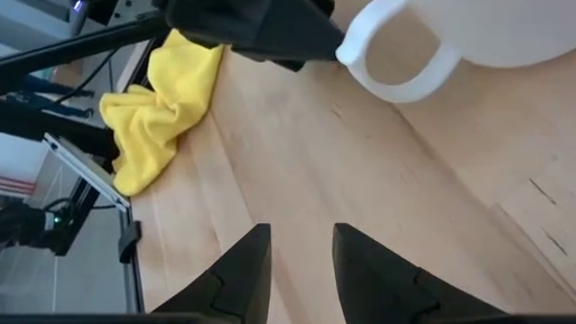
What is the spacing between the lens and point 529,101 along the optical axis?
17.0 cm

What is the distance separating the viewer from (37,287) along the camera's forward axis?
3.61m

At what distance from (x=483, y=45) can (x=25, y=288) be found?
16.946 ft

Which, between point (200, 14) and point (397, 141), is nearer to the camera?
point (200, 14)

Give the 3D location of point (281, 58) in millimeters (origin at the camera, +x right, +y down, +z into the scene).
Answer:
(-3, -50, 179)

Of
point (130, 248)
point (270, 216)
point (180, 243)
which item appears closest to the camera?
point (270, 216)

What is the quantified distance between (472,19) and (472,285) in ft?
0.37

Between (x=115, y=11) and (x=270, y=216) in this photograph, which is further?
(x=115, y=11)

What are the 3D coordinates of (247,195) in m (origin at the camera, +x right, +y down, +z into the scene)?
(-0.035, 0.029, 0.305)

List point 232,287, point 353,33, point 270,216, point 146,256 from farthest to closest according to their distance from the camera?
point 146,256 > point 270,216 > point 353,33 > point 232,287

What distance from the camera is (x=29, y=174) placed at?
488.1 cm

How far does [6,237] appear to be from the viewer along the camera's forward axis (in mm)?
588

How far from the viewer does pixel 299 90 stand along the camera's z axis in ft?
0.95

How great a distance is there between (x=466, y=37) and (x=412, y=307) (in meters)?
0.13

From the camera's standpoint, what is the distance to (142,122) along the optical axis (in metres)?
0.39

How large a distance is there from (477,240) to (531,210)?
0.03 metres

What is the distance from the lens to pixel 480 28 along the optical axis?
143 millimetres

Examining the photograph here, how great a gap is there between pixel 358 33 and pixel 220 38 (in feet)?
0.23

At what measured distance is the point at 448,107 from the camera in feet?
0.65

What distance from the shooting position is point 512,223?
162 millimetres

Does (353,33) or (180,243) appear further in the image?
(180,243)

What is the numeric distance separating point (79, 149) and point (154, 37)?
196 mm

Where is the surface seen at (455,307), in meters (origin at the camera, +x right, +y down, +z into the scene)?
(0.028, 0.024, 0.061)
